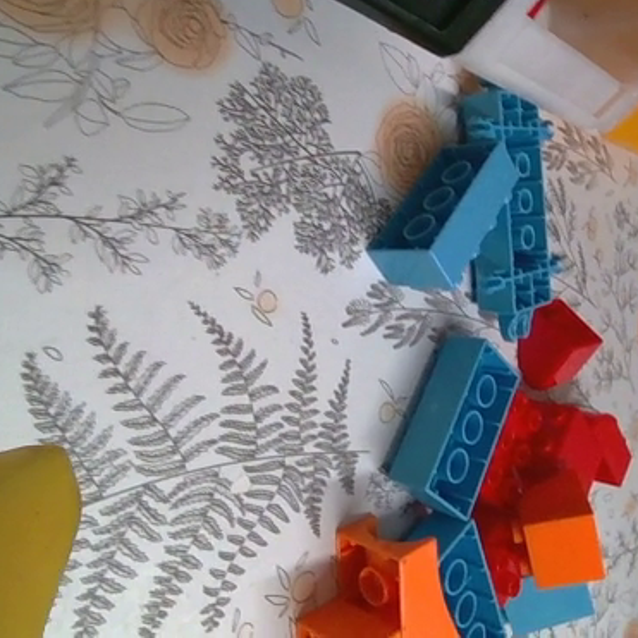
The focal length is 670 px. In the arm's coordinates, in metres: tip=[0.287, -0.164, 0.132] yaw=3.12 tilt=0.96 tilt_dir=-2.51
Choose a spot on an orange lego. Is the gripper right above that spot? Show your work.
Orange lego: at (554, 509)
Where the gripper would land: (63, 386)
Offset right in the image: about 0.177 m
Offset up in the image: about -0.068 m
Image right, in the arm's axes = (cos(yaw), sin(yaw)) = (cos(3.12), sin(3.12)) = (-1.000, 0.022)
Image up, in the arm's axes = (-sin(yaw), cos(yaw)) = (-0.022, -1.000)
Move = offset right * image right + offset up * image up = 0.177 * (-1.000, 0.022) + (-0.068) * (-0.022, -1.000) = (-0.176, 0.072) m
Goal = tip + move = (0.287, -0.164) + (-0.176, 0.072) = (0.111, -0.092) m
Distance to move = sqrt((-0.176)^2 + 0.072^2) = 0.190 m
Lined up (within 0.02 m)? 0.190 >= 0.02, so no
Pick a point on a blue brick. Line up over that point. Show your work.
Blue brick: at (454, 418)
Where the gripper would land: (63, 386)
Offset right in the image: about 0.135 m
Offset up in the image: about -0.027 m
Image right, in the arm's axes = (cos(yaw), sin(yaw)) = (cos(3.12), sin(3.12)) = (-1.000, 0.022)
Image up, in the arm's axes = (-sin(yaw), cos(yaw)) = (-0.022, -1.000)
Move = offset right * image right + offset up * image up = 0.135 * (-1.000, 0.022) + (-0.027) * (-0.022, -1.000) = (-0.134, 0.030) m
Goal = tip + move = (0.287, -0.164) + (-0.134, 0.030) = (0.153, -0.134) m
Distance to move = sqrt((-0.134)^2 + 0.030^2) = 0.137 m
Already lined up (within 0.02 m)? 0.137 >= 0.02, so no
